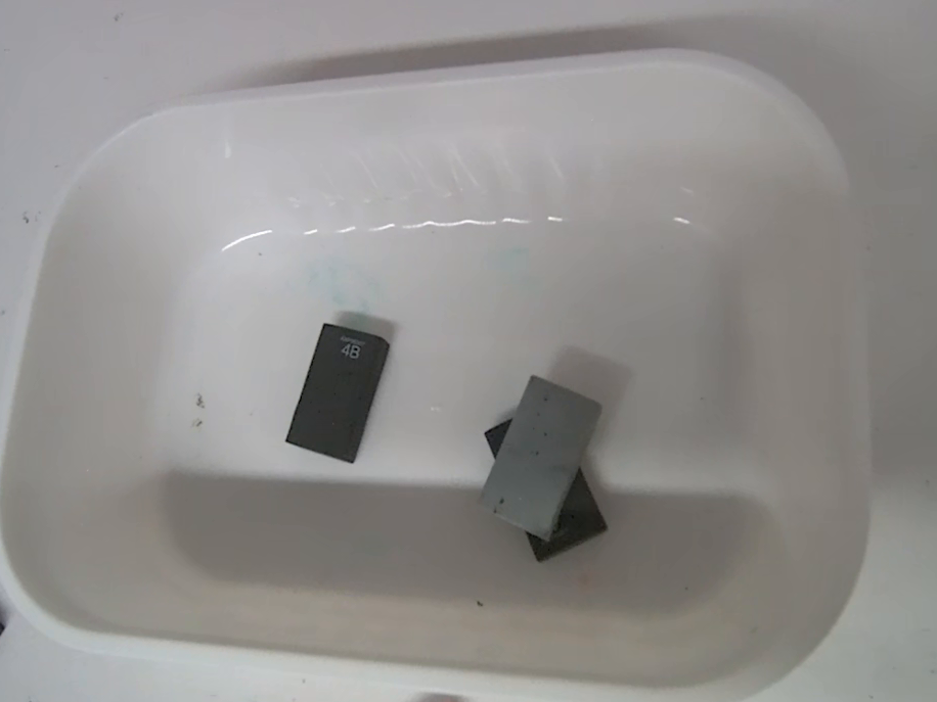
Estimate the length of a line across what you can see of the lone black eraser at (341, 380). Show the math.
Real size ≈ 4.5 cm
Endpoints: (319, 453), (358, 328)
Size in pixels = sqrt((358 - 319)^2 + (453 - 328)^2) = 131 px
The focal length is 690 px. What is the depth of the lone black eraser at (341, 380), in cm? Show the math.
Distance from the camera = focal length * real size / size in pixels = 690 * 4.5 / 131 = 23.7 cm
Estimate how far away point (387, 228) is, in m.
0.27
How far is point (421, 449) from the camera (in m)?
0.25
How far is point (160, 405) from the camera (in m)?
0.27
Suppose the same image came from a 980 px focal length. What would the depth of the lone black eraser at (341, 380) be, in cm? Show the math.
Distance from the camera = focal length * real size / size in pixels = 980 * 4.5 / 131 = 33.7 cm
